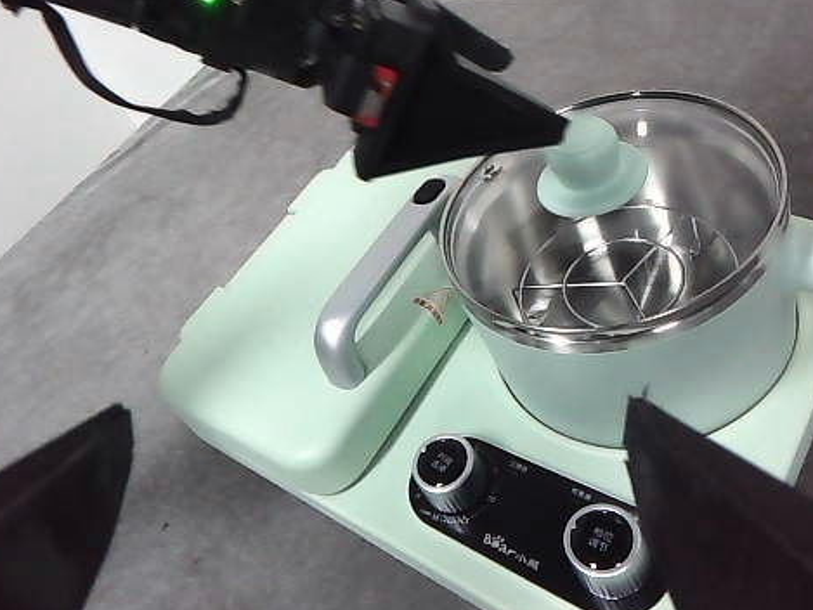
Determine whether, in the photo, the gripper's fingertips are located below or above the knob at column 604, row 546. above
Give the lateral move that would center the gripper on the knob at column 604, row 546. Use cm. 9.4 cm right
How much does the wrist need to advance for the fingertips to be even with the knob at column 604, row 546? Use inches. 6.2 in
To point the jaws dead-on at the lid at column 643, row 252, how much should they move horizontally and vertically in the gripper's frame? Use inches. 5.3 in right, then 3.0 in down
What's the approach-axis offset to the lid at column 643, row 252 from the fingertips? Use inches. 10.4 in
